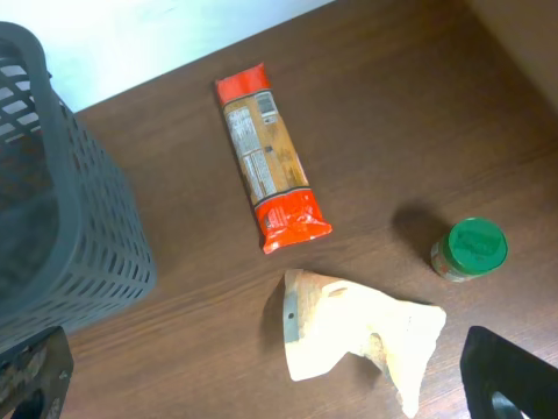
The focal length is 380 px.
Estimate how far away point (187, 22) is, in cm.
61.2
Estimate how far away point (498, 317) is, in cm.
48.8
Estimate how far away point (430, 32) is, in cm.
64.2
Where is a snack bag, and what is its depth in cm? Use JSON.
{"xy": [292, 222], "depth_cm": 53.6}
